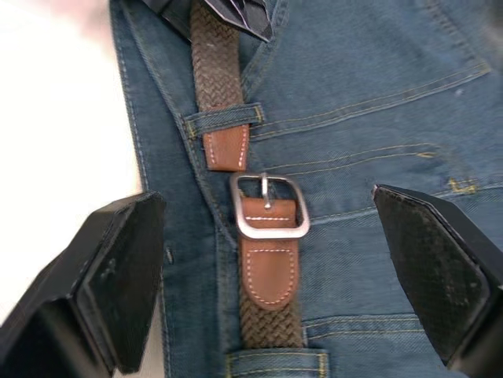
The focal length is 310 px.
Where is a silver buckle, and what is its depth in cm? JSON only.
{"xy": [252, 232], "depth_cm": 14.2}
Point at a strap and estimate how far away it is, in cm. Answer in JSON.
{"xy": [215, 41], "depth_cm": 18.4}
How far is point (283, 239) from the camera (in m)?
0.144
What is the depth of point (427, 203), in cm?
7.6
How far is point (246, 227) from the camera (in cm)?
14.2
